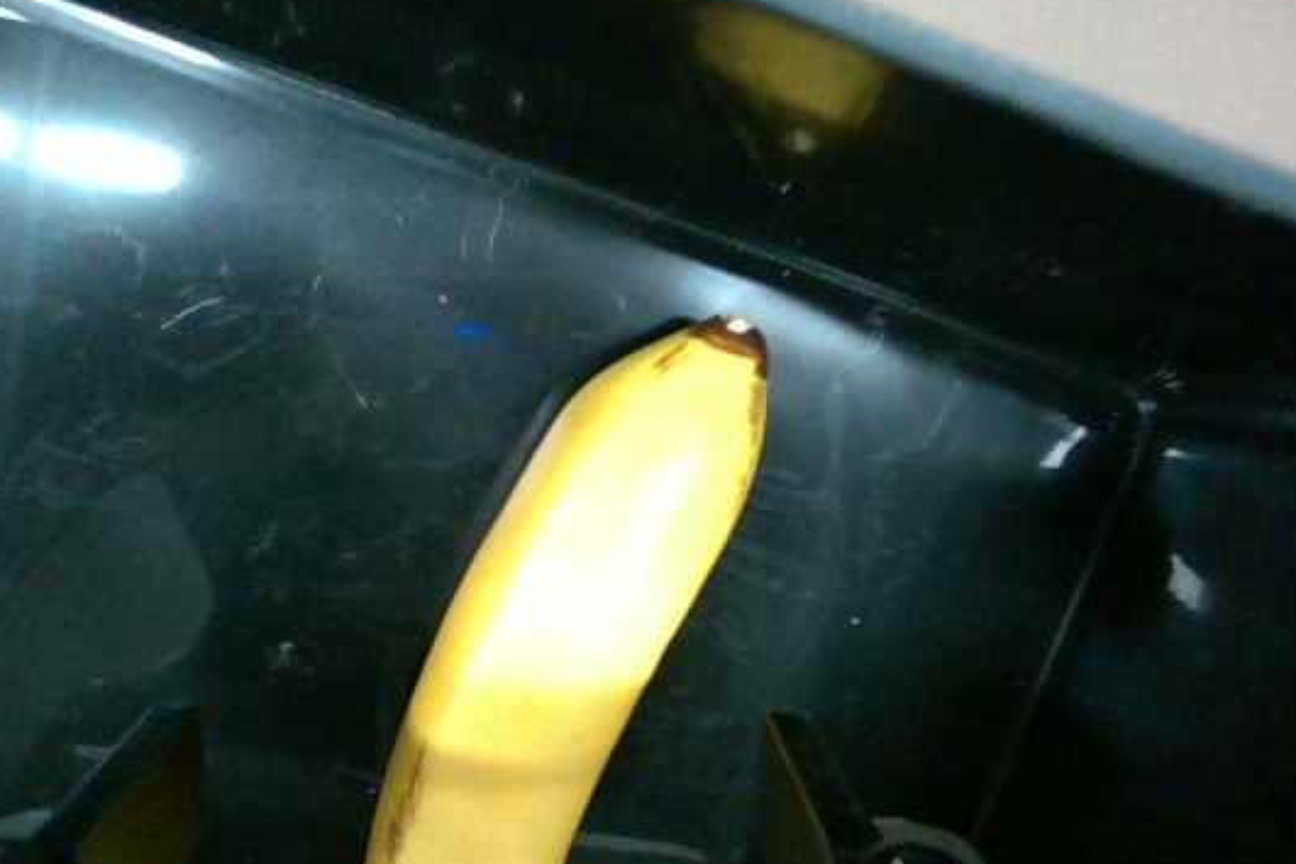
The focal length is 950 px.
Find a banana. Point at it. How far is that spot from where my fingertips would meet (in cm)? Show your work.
Where the fingertips would meet: pixel (480, 761), depth ≈ 16.4 cm
Banana: pixel (589, 569), depth ≈ 15.2 cm
Ahead = object depth - fingertip depth = 15.2 - 16.4 = -1.2 cm
Right of the fingertips ≈ 1.8 cm
Down from the fingertips ≈ -3.6 cm
Straight-line distance = √(ahead² + right² + down²) = √((-1.2)² + 1.8² + (-3.6)²) = 4.2 cm
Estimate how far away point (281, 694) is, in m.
0.191
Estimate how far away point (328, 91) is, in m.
0.177
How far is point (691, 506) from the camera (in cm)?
15.2
